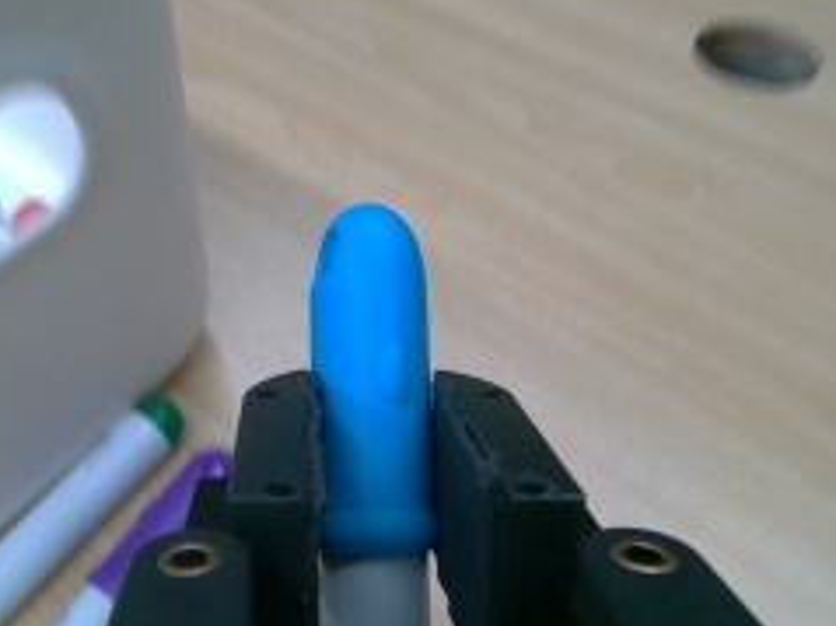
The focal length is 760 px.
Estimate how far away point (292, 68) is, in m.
0.31
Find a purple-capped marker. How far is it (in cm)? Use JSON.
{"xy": [159, 512], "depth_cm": 18.4}
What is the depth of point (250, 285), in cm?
24.3
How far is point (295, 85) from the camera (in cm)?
30.3
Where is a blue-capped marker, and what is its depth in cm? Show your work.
Position in the image: (369, 319)
Endpoints: (320, 380), (428, 378)
Apparent size = √((428 - 320)² + (380 - 378)²) = 108 px
Physical size ≈ 1.5 cm
Distance = focal length × physical size / apparent size = 760 × 1.5 / 108 = 10.6 cm
